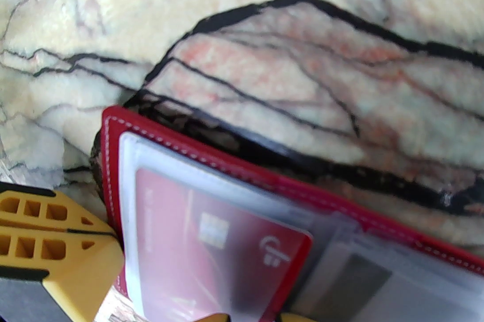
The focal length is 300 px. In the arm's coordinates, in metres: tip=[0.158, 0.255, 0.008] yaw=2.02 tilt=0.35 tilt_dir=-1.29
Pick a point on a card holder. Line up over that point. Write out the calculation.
Card holder: at (309, 200)
Going straight down, the gripper lands at: (262, 301)
Error right in the image ≈ 0.011 m
Error up in the image ≈ 0.043 m
Image right, in the arm's axes = (cos(yaw), sin(yaw)) = (cos(2.02), sin(2.02)) = (-0.434, 0.901)
Image up, in the arm's axes = (-sin(yaw), cos(yaw)) = (-0.901, -0.434)
Move = error right × image right + error up × image up = 0.011 × (-0.434, 0.901) + 0.043 × (-0.901, -0.434) = (-0.044, -0.009) m
Goal = tip + move = (0.158, 0.255) + (-0.044, -0.009) = (0.114, 0.246) m
Distance to move = √((-0.044)² + (-0.009)²) = 0.045 m
Lined up to begin with (within 0.02 m)? 0.045 ≥ 0.02, so no
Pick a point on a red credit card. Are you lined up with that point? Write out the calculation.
Red credit card: at (207, 244)
Going straight down, the gripper lands at: (262, 301)
Error right in the image ≈ -0.017 m
Error up in the image ≈ 0.023 m
Image right, in the arm's axes = (cos(yaw), sin(yaw)) = (cos(2.02), sin(2.02)) = (-0.434, 0.901)
Image up, in the arm's axes = (-sin(yaw), cos(yaw)) = (-0.901, -0.434)
Move = error right × image right + error up × image up = -0.017 × (-0.434, 0.901) + 0.023 × (-0.901, -0.434) = (-0.013, -0.025) m
Goal = tip + move = (0.158, 0.255) + (-0.013, -0.025) = (0.145, 0.230) m
Distance to move = √((-0.013)² + (-0.025)²) = 0.028 m
Lined up (within 0.02 m)? 0.028 ≥ 0.02, so no
